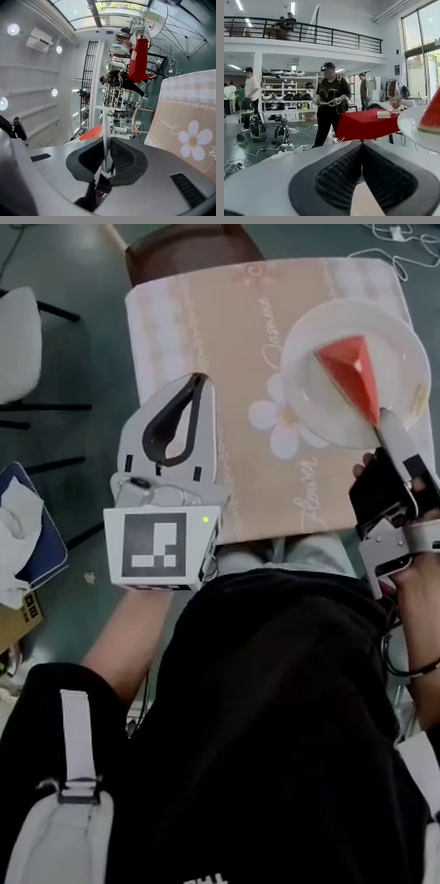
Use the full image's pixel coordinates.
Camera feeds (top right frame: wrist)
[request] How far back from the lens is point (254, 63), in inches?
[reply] around 152.6 inches
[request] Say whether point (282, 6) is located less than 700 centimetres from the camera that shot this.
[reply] yes
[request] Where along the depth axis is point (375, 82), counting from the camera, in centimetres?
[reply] around 555.8 centimetres
